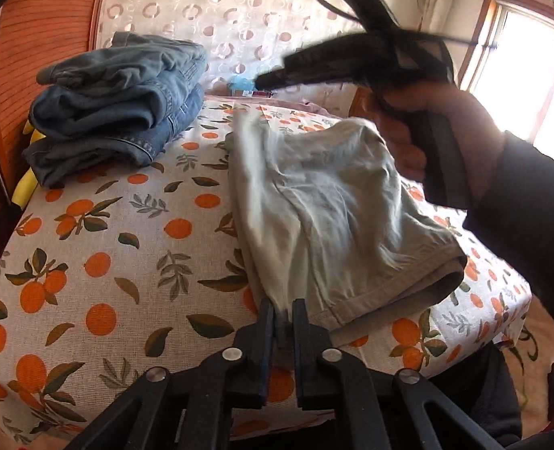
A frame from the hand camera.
Q1. What's the spatial distance between point (402,129) and the khaki pants at (331,218)? Answer in cm. Roughly is fine. Answer in a sentence.
A1. The Euclidean distance from point (402,129) to the khaki pants at (331,218) measures 8 cm.

Q2. How much larger is the depth of the khaki pants at (331,218) than that of point (284,392)? Answer in cm. Roughly is fine. Answer in a sentence.
A2. The offset in depth of the khaki pants at (331,218) relative to point (284,392) is 6 cm.

Q3. How much farther from the camera is point (78,188) than point (288,378)? Answer in cm. Roughly is fine. Answer in a sentence.
A3. Subtracting the depth of point (288,378) from that of point (78,188) gives 6 cm.

Q4. distance camera point (402,129)
Answer in cm. Roughly is fine. Tell me briefly.
A4. The camera sees point (402,129) at a depth of 14 cm.

Q5. Can you tell if point (370,271) is more than 6 cm away from the camera?
A5. yes

Q6. how far is point (288,378) from point (370,271) in real life
Answer in cm. Roughly is fine. Answer in a sentence.
A6. The actual distance between point (370,271) and point (288,378) is close to 8 cm.

